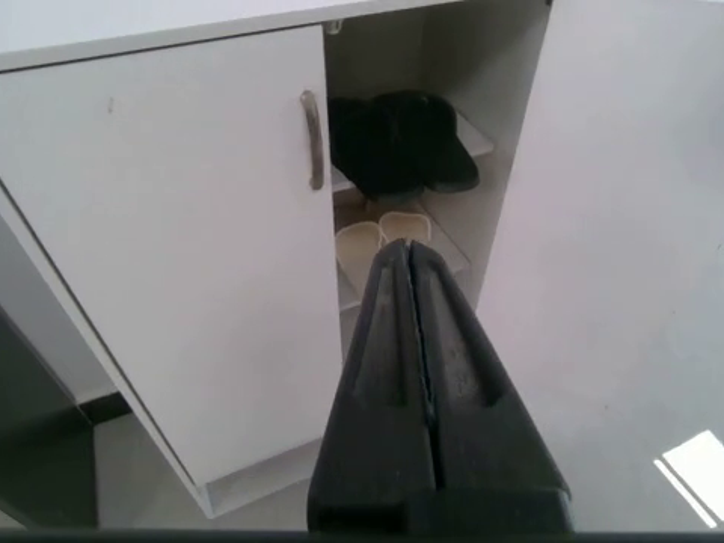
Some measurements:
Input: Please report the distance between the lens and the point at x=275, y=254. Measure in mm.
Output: I'd say 529 millimeters.
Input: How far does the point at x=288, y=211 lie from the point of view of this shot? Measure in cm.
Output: Depth: 50.2 centimeters.
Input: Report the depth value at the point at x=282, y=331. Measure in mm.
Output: Close to 608 millimeters.
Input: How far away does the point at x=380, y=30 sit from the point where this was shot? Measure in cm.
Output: Maybe 68.6 centimeters.
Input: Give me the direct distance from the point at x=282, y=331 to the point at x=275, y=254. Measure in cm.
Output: That's roughly 12.2 centimeters.
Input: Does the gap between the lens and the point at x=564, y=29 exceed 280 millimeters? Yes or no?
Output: Yes
